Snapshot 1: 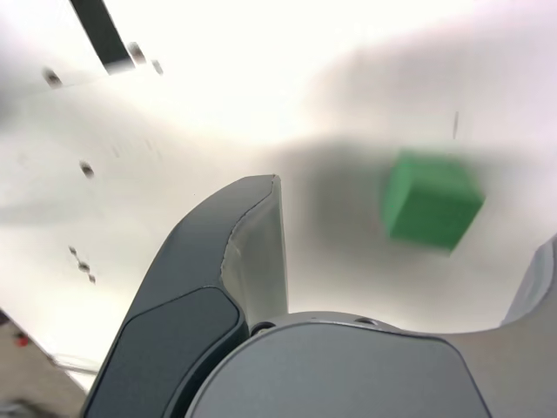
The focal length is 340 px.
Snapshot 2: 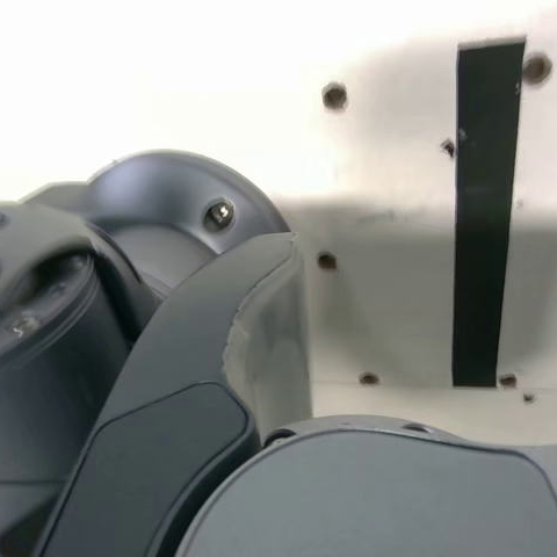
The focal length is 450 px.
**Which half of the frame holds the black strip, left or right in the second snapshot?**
right

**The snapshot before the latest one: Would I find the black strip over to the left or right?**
left

